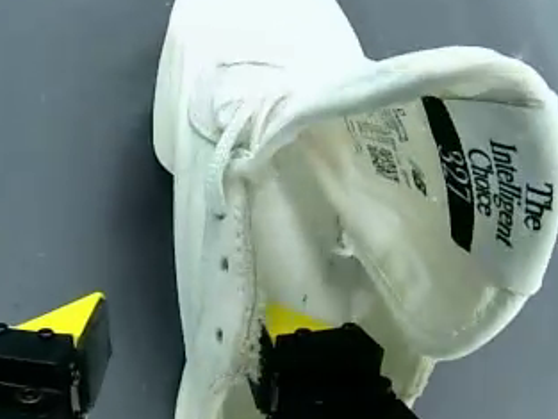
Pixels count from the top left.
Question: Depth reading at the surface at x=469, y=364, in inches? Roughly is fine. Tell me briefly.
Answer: From where the picture was taken, the surface at x=469, y=364 is about 9 inches away.

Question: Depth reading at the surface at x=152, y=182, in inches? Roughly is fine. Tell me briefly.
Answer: From where the picture was taken, the surface at x=152, y=182 is about 7 inches away.

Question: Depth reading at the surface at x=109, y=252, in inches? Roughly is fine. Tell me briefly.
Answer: From where the picture was taken, the surface at x=109, y=252 is about 7 inches away.

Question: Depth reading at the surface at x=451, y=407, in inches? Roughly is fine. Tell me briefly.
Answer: From where the picture was taken, the surface at x=451, y=407 is about 9 inches away.

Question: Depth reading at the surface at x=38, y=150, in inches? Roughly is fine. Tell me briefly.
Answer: From where the picture was taken, the surface at x=38, y=150 is about 7 inches away.

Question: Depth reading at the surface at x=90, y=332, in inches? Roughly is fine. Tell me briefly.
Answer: From where the picture was taken, the surface at x=90, y=332 is about 3 inches away.

